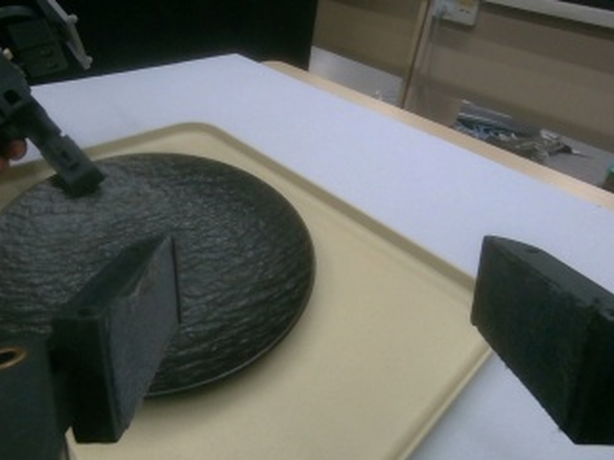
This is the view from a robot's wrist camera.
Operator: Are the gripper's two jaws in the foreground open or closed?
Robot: The jaws are open, with a wide gap between them.
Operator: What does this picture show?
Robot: A dark, textured round plate sits on a cream tray on a white table, with two dark gripper jaws in the foreground and another black mechanical tool reaching over the plate from the left.
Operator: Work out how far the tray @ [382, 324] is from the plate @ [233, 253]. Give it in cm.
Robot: 11.4 cm or so.
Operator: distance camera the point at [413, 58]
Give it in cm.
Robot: Its depth is about 153.2 cm.
